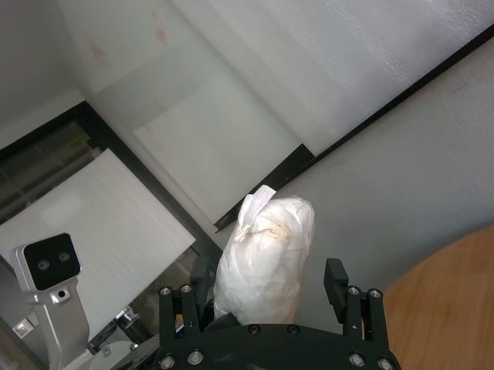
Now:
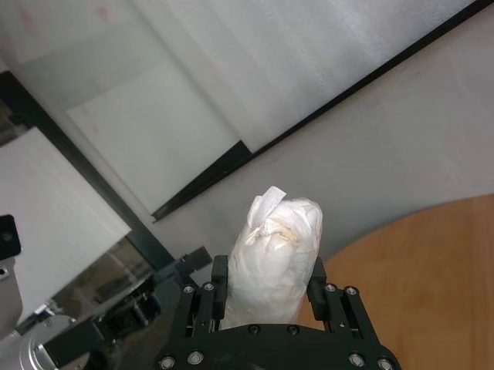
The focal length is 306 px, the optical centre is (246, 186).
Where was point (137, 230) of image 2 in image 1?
[201, 239]
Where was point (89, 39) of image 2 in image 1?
[151, 62]
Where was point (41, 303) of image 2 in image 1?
[120, 309]
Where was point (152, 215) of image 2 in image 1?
[214, 225]
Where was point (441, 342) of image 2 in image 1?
out of view
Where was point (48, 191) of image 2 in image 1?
[120, 206]
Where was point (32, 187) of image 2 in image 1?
[108, 203]
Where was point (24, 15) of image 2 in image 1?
[96, 49]
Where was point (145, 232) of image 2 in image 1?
[208, 241]
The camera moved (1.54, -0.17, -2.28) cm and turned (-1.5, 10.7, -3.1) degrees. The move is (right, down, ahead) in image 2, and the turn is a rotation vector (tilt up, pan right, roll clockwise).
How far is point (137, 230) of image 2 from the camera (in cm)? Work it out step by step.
Match in image 1: (201, 239)
Lens distortion: small
With the camera's turn undone = (201, 239) rotated by (1.5, -10.7, 3.1) degrees = (138, 229)
Disparity in x = 138 - 137 = 1 px, too small to triangulate
Depth ≈ 240.1 cm
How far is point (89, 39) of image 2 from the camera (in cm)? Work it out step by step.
Match in image 1: (151, 62)
Lens distortion: small
With the camera's turn undone = (151, 62) rotated by (1.5, -10.7, 3.1) degrees = (90, 35)
Disparity in y = 35 - 39 = -4 px, too small to triangulate
Depth ≈ 104.1 cm
